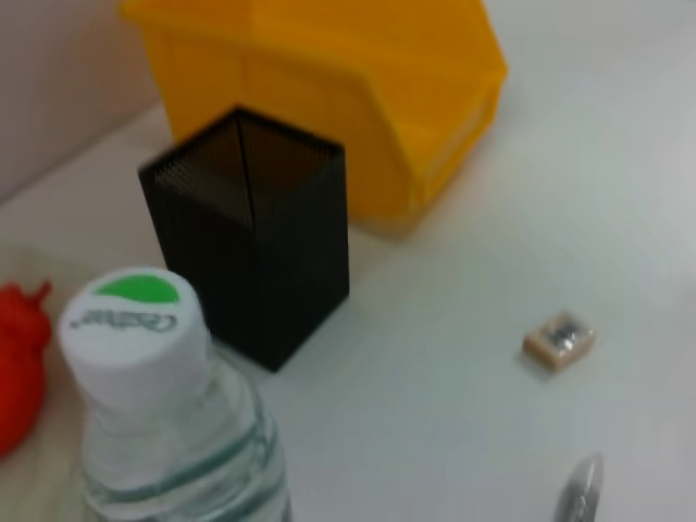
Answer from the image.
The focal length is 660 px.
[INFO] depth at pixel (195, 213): 335 mm.
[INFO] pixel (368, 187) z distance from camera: 444 mm.
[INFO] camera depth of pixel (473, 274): 446 mm.
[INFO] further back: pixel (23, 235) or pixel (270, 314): Pixel (23, 235).
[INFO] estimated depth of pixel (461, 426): 351 mm.
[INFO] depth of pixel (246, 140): 390 mm.
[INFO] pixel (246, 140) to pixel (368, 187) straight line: 94 mm.
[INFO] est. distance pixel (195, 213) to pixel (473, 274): 200 mm.
